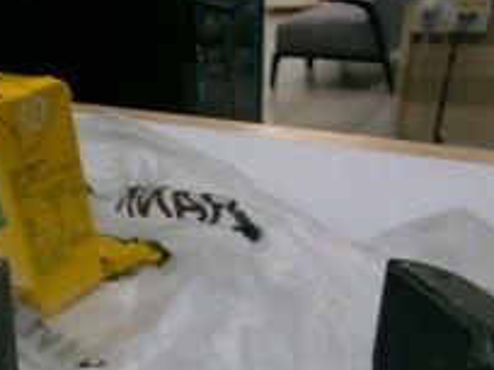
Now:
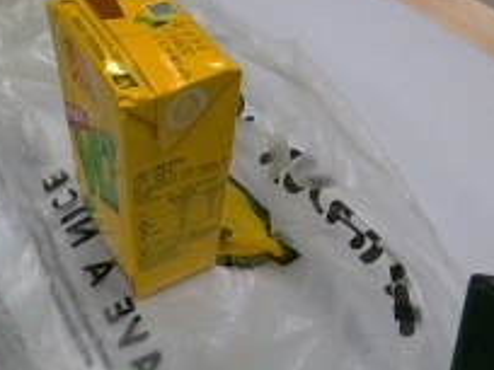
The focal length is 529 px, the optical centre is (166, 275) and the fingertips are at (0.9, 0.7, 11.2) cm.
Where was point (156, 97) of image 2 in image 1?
[9, 101]
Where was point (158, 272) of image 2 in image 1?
[55, 280]
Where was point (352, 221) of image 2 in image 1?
[192, 200]
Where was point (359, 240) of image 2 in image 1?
[204, 214]
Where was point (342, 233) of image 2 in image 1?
[192, 219]
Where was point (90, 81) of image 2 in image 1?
out of view
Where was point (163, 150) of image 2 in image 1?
[27, 148]
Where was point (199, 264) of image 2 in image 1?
[90, 278]
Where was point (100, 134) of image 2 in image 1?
out of view
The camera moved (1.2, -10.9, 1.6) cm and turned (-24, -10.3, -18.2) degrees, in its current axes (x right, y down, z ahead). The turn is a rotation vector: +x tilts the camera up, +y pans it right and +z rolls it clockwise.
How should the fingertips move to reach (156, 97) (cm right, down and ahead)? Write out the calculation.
Match in image 1: (9, 101)
Lens distortion: small
With the camera's turn undone = (9, 101) rotated by (24, 10.3, 18.2) degrees = (196, -230)
Parallax in y = -230 − 97 = -327 px
Pixels from centre = -230 − 275 = -505 px
Depth = (focal length × move down − pixels from centre × move ahead) ÷ parallax = (529 × (-10.9) − (-505) × 1.6) ÷ (-327) = (-5766.1 − (-808)) ÷ (-327) = -4958.1 ÷ (-327) = 15.2 cm
Right of the camera = (x − centre x) × depth ÷ focal length = (156 − 166) × 15.2 ÷ 529 = -0.3 cm
Down from the camera = (y − centre y) × depth ÷ focal length = (97 − 275) × 15.2 ÷ 529 = -5.1 cm
From the fingertips = (right, down, depth) − fingertips = (-0.3, -5.1, 15.2) − (0.9, 0.7, 11.2) = (-1.2, -5.8, 4.0) cm
If I closed now, would that point be between the fingertips? no
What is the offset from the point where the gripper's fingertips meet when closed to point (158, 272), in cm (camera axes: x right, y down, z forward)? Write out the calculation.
Match in image 1: (55, 280)
Lens distortion: small
With the camera's turn undone = (55, 280) rotated by (24, 10.3, 18.2) degrees = (187, 28)
Parallax in y = 28 − 272 = -244 px
Pixels from centre = 28 − 275 = -247 px
Depth = (focal length × move down − pixels from centre × move ahead) ÷ parallax = (529 × (-10.9) − (-247) × 1.6) ÷ (-244) = (-5766.1 − (-395.2)) ÷ (-244) = -5370.9 ÷ (-244) = 22.0 cm
Right of the camera = (x − centre x) × depth ÷ focal length = (158 − 166) × 22.0 ÷ 529 = -0.3 cm
Down from the camera = (y − centre y) × depth ÷ focal length = (272 − 275) × 22.0 ÷ 529 = -0.1 cm
From the fingertips = (right, down, depth) − fingertips = (-0.3, -0.1, 22.0) − (0.9, 0.7, 11.2) = (-1.2, -0.8, 10.8) cm
If I closed now, would that point be between the fingertips? no
